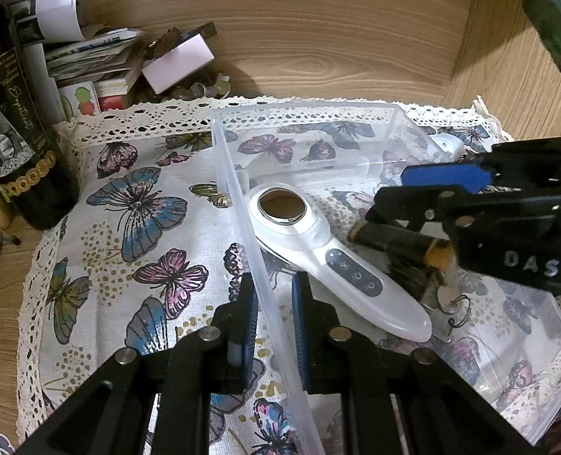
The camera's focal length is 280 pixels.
Is pixel (465,216) further back in the scene than pixel (466,323)? no
How far into the scene is pixel (132,133), counting from the camera? Measure in cm. roughly 22.9cm
What's the distance from my viewpoint to pixel (109,308)? Measure in cm. roughly 15.0cm
Figure out whether pixel (82,181) or pixel (432,366) is nearer the camera. pixel (432,366)
How far back from the lens is pixel (394,159)? Measure in cm. roughly 23.3cm
Please give distance of pixel (109,308) from pixel (394,159). Measure in cm. roughly 25.9cm
what is distance between pixel (132,133) and pixel (466,323)
Measure in cm. roughly 33.2cm
Determine the distance from pixel (432,366) to pixel (465,216). Measure in cm. roughly 5.6cm
